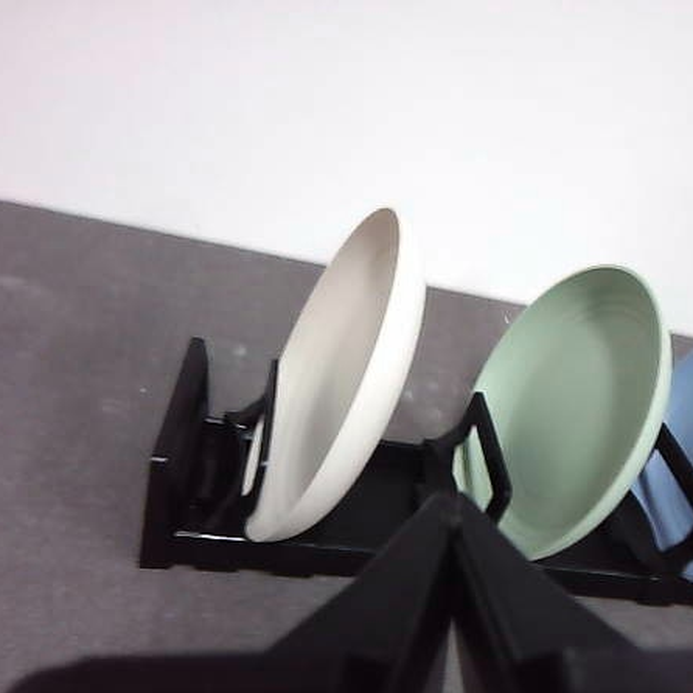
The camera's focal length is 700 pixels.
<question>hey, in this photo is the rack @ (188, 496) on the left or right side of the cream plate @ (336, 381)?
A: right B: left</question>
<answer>B: left</answer>
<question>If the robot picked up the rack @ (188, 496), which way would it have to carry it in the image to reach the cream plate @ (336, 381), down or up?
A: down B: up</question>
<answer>B: up</answer>
